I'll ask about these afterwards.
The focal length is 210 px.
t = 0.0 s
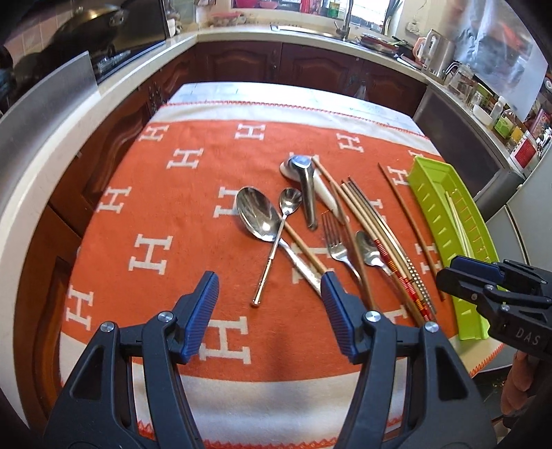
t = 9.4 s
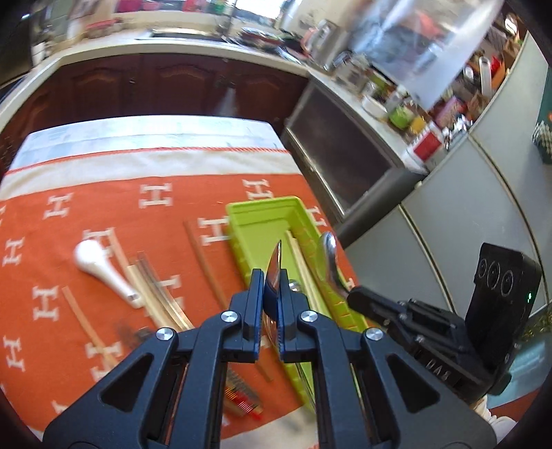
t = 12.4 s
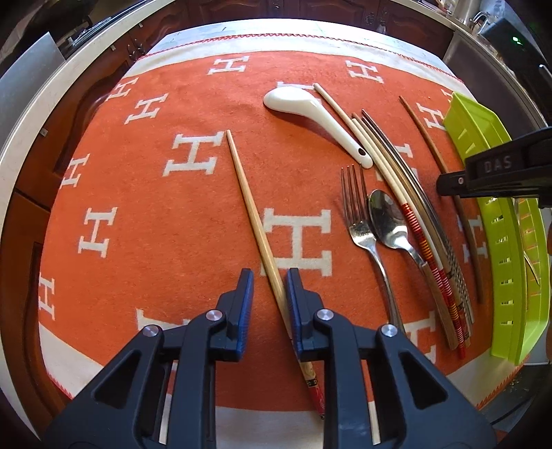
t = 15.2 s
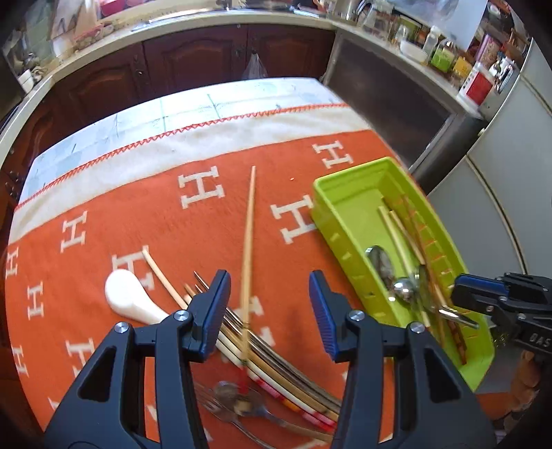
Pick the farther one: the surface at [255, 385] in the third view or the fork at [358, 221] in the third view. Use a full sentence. Between the surface at [255, 385] in the third view and the fork at [358, 221] in the third view, the greater distance from the camera belongs to the fork at [358, 221] in the third view.
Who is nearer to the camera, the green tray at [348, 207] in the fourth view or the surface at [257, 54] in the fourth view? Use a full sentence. When the green tray at [348, 207] in the fourth view and the surface at [257, 54] in the fourth view are compared by distance to the camera, the closer is the green tray at [348, 207] in the fourth view.
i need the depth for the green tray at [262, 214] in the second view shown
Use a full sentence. The estimated depth of the green tray at [262, 214] in the second view shown from the camera is 32.0 centimeters.
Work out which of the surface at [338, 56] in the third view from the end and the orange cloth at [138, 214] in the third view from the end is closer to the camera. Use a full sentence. Comparing how far the surface at [338, 56] in the third view from the end and the orange cloth at [138, 214] in the third view from the end are from the camera, the nearer is the orange cloth at [138, 214] in the third view from the end.
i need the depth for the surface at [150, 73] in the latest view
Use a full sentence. The surface at [150, 73] in the latest view appears at a camera distance of 51.4 centimeters.
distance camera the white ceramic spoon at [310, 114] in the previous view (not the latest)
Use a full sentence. The camera is separated from the white ceramic spoon at [310, 114] in the previous view (not the latest) by 15.9 centimeters.
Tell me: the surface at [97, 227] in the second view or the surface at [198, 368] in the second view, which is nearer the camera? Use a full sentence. Looking at the surface at [97, 227] in the second view and the surface at [198, 368] in the second view, the camera sits closer to the surface at [198, 368] in the second view.
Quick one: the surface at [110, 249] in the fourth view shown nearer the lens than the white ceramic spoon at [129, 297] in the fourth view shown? no
